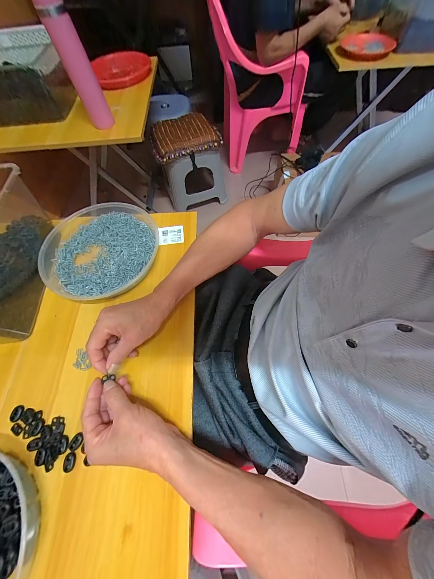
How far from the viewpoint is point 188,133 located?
0.923m

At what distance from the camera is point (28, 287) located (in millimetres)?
378

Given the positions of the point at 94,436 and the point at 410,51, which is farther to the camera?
the point at 410,51

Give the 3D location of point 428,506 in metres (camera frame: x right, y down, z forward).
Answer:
(0.162, 0.167, 0.162)

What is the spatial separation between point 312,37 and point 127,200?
1204 millimetres

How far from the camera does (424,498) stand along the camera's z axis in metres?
0.164

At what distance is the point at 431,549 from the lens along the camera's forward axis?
161mm

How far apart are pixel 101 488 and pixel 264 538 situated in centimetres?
21.4

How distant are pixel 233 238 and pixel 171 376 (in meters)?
0.251

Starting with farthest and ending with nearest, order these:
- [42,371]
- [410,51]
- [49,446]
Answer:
[410,51], [42,371], [49,446]

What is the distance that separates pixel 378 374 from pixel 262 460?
0.713ft

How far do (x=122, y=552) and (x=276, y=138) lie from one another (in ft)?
5.540

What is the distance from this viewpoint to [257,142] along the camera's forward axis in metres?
1.261

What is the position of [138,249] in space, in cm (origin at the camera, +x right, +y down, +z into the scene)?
(-16.1, -8.1, 43.3)

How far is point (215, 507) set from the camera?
222 millimetres

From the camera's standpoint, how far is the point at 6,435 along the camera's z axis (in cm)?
30.8

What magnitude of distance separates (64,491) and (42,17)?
0.918m

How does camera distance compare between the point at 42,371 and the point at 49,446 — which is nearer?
the point at 49,446

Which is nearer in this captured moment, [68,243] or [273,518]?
[273,518]

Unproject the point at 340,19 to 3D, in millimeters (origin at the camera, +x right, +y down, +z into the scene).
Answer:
(497, -1090, 851)

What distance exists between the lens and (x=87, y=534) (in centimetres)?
25.8

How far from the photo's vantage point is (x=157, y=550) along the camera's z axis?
251 mm

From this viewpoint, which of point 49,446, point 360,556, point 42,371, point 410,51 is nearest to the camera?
point 360,556
